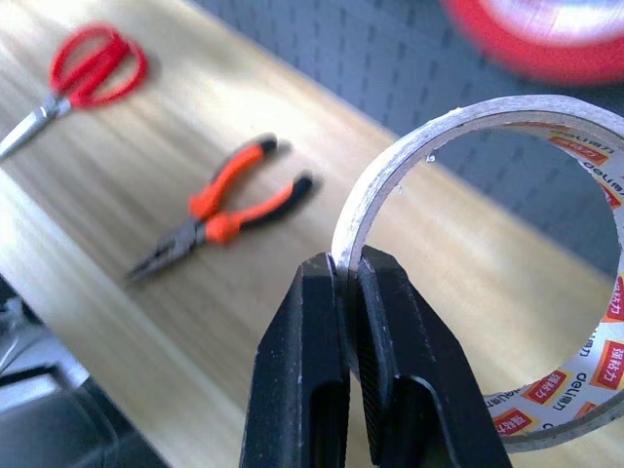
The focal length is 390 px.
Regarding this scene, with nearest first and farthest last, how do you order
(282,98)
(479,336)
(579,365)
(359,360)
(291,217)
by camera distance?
(359,360)
(579,365)
(479,336)
(291,217)
(282,98)

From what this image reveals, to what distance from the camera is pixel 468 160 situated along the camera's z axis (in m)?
0.294

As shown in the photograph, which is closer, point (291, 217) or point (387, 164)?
point (387, 164)

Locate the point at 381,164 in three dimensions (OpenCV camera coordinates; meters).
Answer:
(0.017, -0.016, 0.088)

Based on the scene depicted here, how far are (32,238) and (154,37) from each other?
0.223 m

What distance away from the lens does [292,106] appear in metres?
0.342

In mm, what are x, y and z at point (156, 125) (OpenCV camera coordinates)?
(-133, -96, 340)

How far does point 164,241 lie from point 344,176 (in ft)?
0.491

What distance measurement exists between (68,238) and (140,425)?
0.509 feet

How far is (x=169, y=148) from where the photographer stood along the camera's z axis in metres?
0.331

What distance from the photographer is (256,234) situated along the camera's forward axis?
0.977 feet

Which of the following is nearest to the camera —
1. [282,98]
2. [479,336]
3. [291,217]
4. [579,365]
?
[579,365]

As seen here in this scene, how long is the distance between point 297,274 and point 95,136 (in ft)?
1.075

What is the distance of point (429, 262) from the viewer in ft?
0.947

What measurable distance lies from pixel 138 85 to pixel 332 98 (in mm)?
182

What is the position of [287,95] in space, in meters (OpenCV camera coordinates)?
(-0.017, -0.125, 0.346)

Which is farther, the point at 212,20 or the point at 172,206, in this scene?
the point at 212,20

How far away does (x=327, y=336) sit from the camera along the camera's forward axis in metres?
0.064

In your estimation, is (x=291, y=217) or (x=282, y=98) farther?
(x=282, y=98)

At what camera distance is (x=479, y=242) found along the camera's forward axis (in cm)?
29.4

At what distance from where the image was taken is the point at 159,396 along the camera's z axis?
0.854 ft

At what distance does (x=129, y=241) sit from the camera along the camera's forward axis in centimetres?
30.0

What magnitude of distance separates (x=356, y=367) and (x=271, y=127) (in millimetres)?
279
